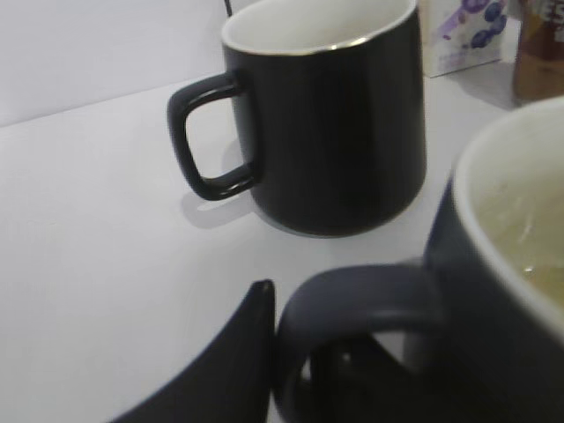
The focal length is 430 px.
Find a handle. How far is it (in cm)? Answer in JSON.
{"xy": [218, 87], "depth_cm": 17.2}
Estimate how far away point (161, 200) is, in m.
0.241
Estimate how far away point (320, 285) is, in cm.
9.8
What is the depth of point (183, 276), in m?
0.192
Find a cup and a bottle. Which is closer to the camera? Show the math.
Cup: at (322, 79), depth: about 15.4 cm
Bottle: at (539, 65), depth: about 23.0 cm
Compare the depths: 15.4 < 23.0
Answer: cup
